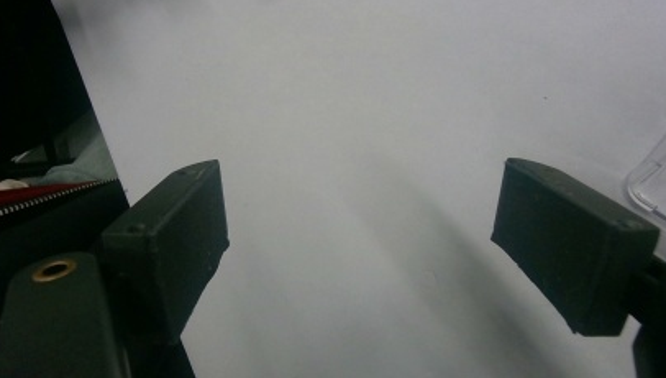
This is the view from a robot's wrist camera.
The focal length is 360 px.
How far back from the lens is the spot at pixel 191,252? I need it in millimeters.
79 millimetres.
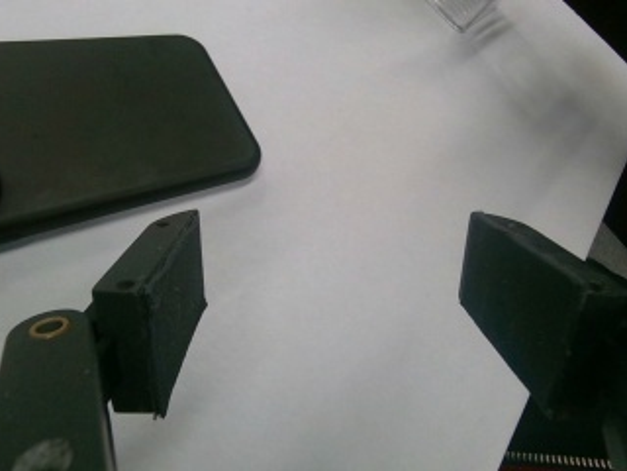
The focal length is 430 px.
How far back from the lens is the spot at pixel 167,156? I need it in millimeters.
165 millimetres.
